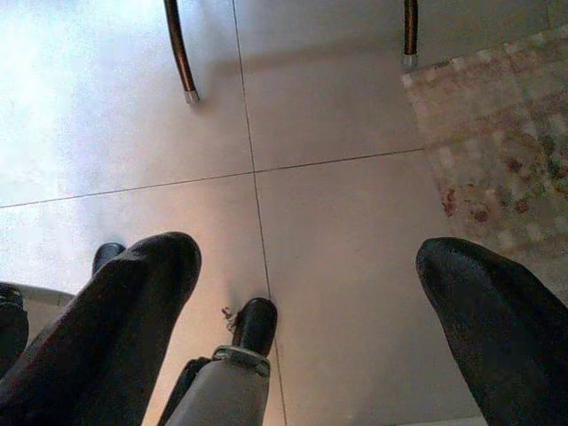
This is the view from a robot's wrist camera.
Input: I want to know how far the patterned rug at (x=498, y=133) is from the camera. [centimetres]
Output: Maybe 67.6 centimetres.
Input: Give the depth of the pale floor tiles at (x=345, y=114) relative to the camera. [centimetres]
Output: It's 68.2 centimetres away.
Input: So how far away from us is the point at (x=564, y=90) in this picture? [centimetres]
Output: 67.4 centimetres, roughly.
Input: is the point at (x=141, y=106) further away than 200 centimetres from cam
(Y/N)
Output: N.
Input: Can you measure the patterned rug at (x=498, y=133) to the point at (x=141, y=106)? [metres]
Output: The distance is about 0.689 metres.
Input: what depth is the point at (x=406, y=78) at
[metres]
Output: It's 0.689 metres away.
